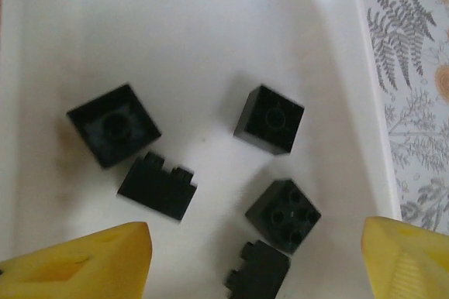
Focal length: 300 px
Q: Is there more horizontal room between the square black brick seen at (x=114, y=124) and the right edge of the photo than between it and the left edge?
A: yes
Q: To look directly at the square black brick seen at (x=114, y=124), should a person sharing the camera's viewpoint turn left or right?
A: left
